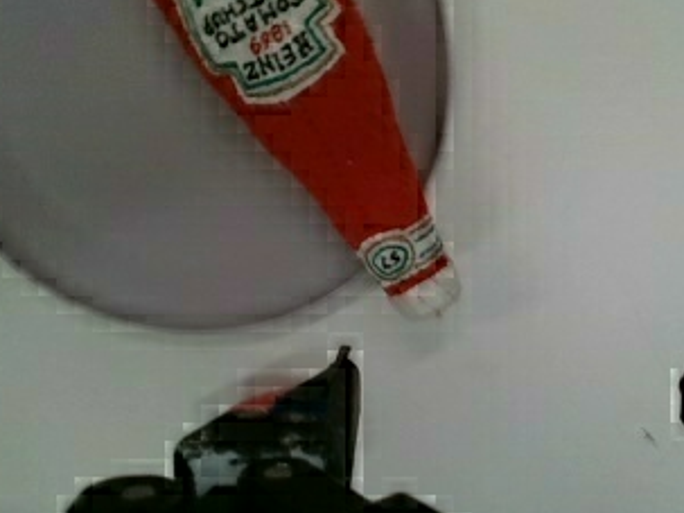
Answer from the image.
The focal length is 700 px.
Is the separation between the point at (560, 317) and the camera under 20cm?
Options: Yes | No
No
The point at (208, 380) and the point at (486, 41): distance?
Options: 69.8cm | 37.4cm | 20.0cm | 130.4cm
20.0cm
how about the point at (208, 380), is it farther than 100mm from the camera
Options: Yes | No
Yes
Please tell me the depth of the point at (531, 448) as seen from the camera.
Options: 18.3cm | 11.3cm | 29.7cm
29.7cm
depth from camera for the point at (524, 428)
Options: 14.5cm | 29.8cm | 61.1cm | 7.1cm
29.8cm
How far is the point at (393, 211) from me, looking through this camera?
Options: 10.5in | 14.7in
10.5in
